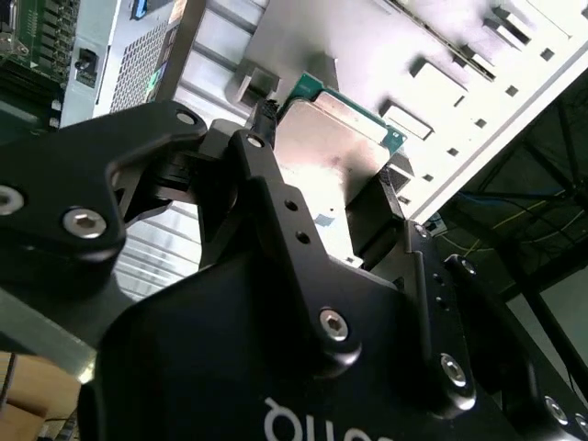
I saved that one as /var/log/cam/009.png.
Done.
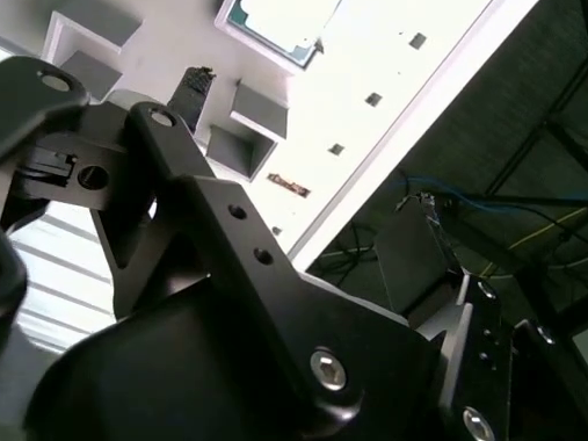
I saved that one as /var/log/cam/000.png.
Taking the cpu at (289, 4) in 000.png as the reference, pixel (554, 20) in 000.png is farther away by 32 inches.
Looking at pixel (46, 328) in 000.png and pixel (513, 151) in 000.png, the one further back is pixel (513, 151) in 000.png.
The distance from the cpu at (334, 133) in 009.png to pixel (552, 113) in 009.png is 54 inches.
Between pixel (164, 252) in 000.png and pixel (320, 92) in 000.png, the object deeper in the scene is pixel (320, 92) in 000.png.
